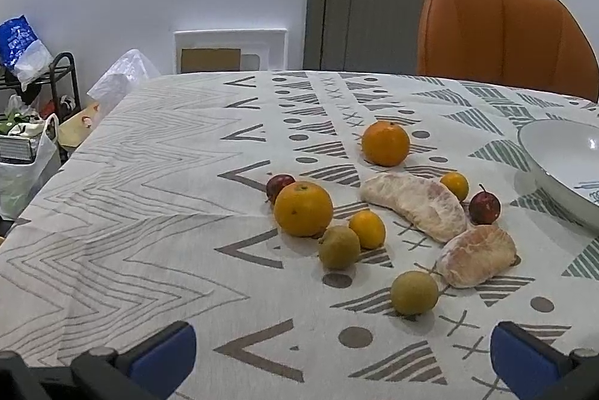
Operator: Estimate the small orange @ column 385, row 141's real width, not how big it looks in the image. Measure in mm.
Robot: approx. 43 mm
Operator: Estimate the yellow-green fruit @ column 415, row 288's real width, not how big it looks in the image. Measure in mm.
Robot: approx. 28 mm
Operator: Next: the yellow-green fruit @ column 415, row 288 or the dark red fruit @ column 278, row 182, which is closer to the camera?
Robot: the yellow-green fruit
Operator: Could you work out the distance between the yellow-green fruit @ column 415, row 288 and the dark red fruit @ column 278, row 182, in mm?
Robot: approx. 135 mm
